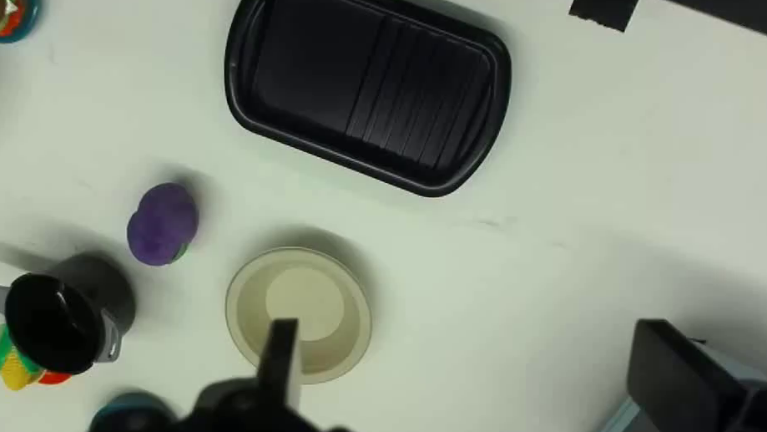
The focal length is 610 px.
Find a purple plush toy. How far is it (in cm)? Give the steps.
Position in the image: (163, 223)
Edges: (142, 263), (187, 184)
Apparent span = √((187 - 142)² + (263 - 184)²) = 91 px
Real span ≈ 9.0 cm
Depth = focal length × real span / apparent span = 610 × 9.0 / 91 = 60.3 cm
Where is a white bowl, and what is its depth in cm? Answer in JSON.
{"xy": [310, 301], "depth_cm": 66.7}
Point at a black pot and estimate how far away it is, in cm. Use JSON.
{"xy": [68, 317], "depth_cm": 66.3}
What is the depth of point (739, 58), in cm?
51.3
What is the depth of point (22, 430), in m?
0.83
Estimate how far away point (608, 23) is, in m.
0.52
